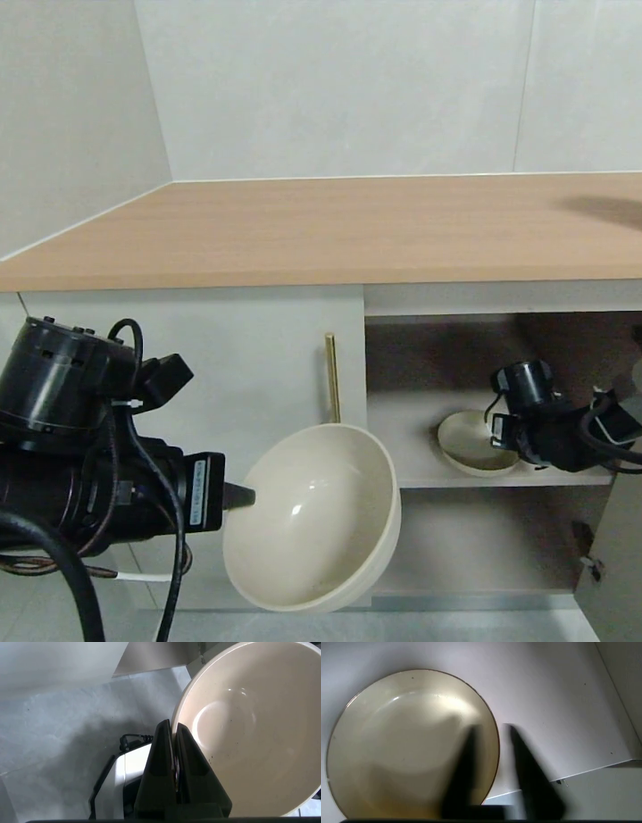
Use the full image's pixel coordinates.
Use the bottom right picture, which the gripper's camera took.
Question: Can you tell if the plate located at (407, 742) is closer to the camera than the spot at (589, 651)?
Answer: yes

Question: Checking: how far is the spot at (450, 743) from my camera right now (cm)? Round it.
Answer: That's 16 centimeters.

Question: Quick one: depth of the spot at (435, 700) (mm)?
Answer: About 170 millimeters.

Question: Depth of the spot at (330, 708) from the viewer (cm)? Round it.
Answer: I'd say 19 centimeters.

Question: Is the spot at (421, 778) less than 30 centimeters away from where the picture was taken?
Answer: yes

